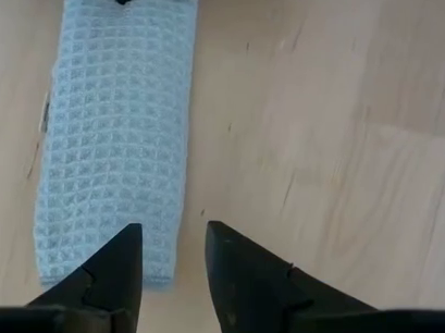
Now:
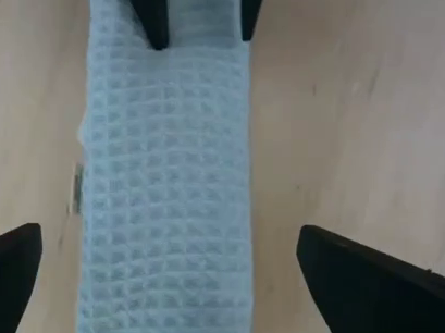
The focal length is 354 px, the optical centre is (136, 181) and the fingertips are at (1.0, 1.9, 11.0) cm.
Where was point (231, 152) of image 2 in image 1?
[170, 80]
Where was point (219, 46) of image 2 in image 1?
out of view
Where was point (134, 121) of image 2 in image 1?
[93, 52]
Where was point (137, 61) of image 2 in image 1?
[103, 8]
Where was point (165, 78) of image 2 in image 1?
[123, 22]
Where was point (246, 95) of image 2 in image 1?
[191, 41]
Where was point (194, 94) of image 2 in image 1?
[143, 34]
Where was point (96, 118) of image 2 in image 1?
[64, 49]
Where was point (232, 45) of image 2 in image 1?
out of view
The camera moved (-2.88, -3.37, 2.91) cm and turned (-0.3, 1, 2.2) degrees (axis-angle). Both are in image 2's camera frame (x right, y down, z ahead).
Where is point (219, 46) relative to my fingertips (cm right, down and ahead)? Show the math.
Match in image 1: out of view, so can't triangulate
Depth by eye ≈ 15.7 cm
Right of the camera = (x - centre x) × depth / focal length = (219 - 136) × 15.7 / 354 = 3.7 cm
Down from the camera = (y - centre y) × depth / focal length = (46 - 181) × 15.7 / 354 = -6.0 cm
Offset = (right, down, depth) - fingertips = (3.7, -6.0, 15.7) - (1.0, 1.9, 11.0) = (2.7, -7.9, 4.7) cm
Between the fingers? no
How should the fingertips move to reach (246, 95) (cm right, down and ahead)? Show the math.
Match in image 1: (191, 41)
Lens distortion: small
Corrected for the turn = (191, 41) rotated by (0.3, -1, -2.2) degrees = (179, 37)
Parallax in x = 179 - 246 = -67 px
Pixels from centre = 179 - 136 = 43 px
Depth = (focal length × move right - pixels from centre × move ahead) / parallax = (354 × (-2.88) - 43 × 2.91) / (-67) = (-1019.52 - 125.13) / (-67) = -1144.65 / (-67) = 17.1 cm
Right of the camera = (x - centre x) × depth / focal length = (246 - 136) × 17.1 / 354 = 5.3 cm
Down from the camera = (y - centre y) × depth / focal length = (95 - 181) × 17.1 / 354 = -4.2 cm
Offset = (right, down, depth) - fingertips = (5.3, -4.2, 17.1) - (1.0, 1.9, 11.0) = (4.3, -6.1, 6.1) cm
Between the fingers? no
